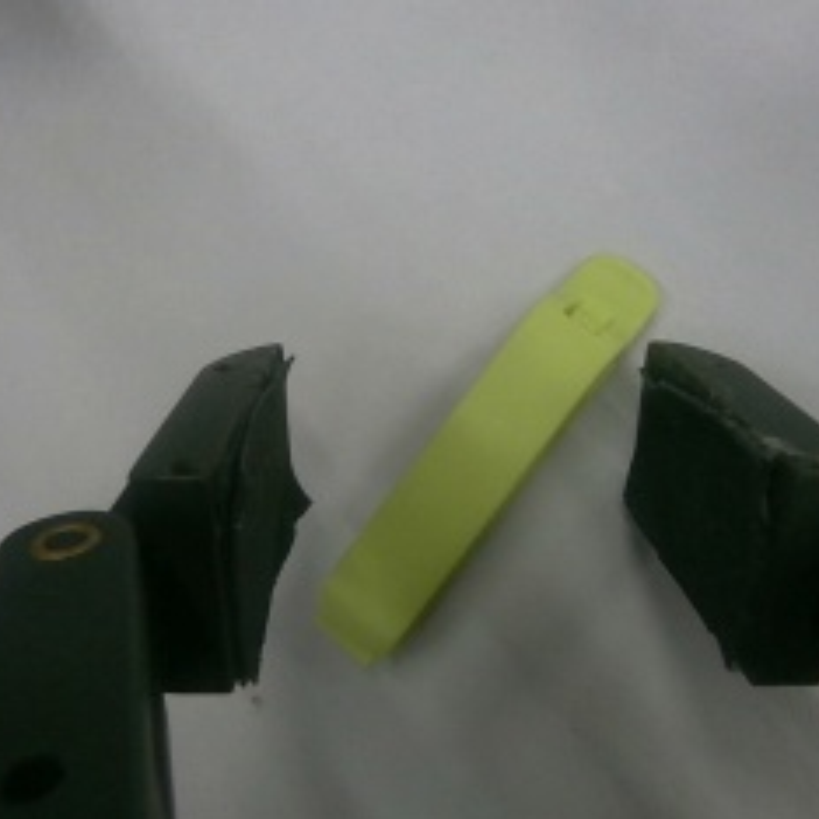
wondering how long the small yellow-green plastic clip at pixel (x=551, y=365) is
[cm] about 6.7 cm
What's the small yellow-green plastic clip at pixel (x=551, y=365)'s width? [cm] about 1.2 cm
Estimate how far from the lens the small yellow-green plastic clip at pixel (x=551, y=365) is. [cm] about 10.1 cm
